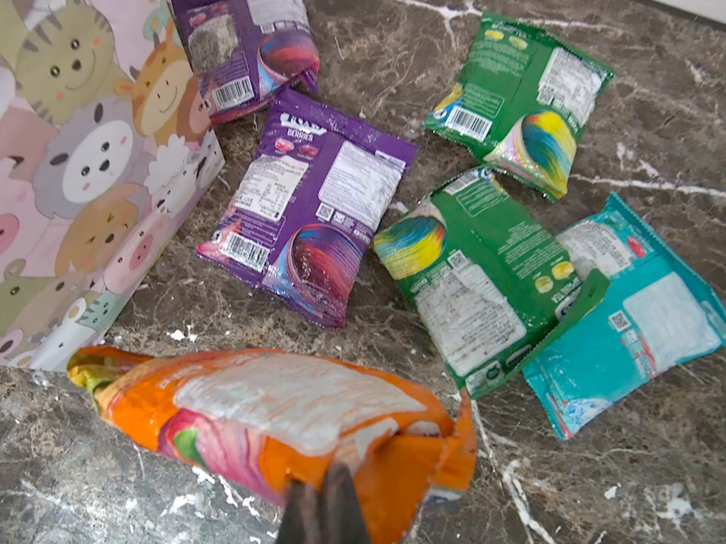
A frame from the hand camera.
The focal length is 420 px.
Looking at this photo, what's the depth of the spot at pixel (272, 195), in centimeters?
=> ~33.0 cm.
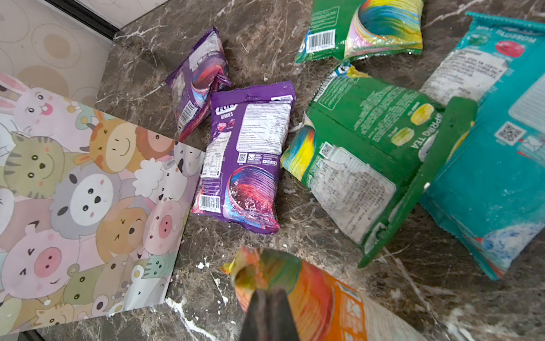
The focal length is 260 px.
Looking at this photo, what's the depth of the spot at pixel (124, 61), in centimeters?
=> ~63.8 cm.
